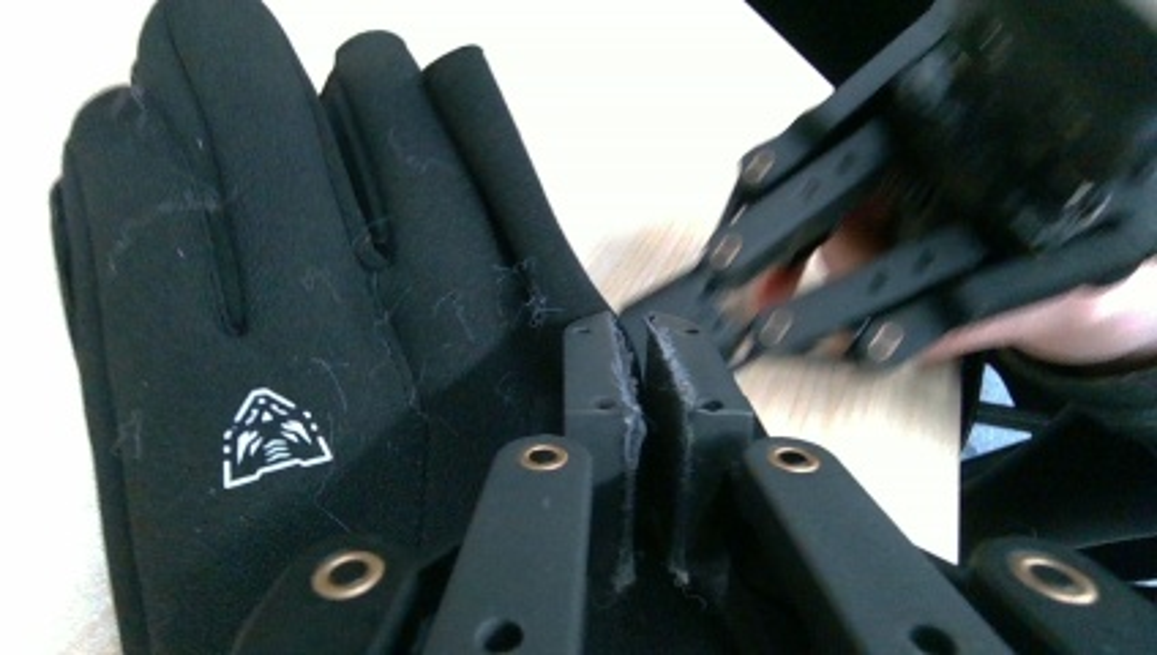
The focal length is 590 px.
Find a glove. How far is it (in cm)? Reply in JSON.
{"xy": [326, 287], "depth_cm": 14.3}
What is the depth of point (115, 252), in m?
0.112
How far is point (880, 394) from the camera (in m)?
0.239
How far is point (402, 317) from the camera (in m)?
0.155
